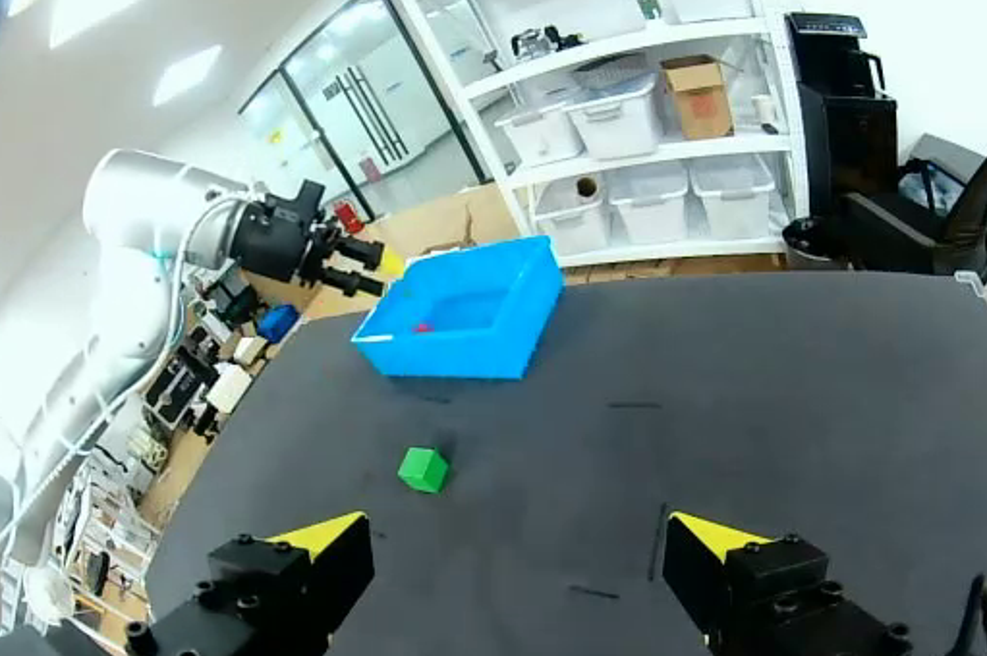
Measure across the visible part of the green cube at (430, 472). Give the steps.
True size ≈ 4.6 cm
Endpoints: (402, 458), (447, 480)
Apparent size = √((447 - 402)² + (480 - 458)²) = 50 px
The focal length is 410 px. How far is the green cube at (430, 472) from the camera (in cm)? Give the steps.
Depth = focal length · true size / apparent size = 410 · 4.6 / 50 = 37.7 cm
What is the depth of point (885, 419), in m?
0.227
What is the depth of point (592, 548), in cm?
26.9
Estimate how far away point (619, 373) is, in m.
0.373
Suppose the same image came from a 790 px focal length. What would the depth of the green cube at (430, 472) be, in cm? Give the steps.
Depth = focal length · true size / apparent size = 790 · 4.6 / 50 = 72.7 cm
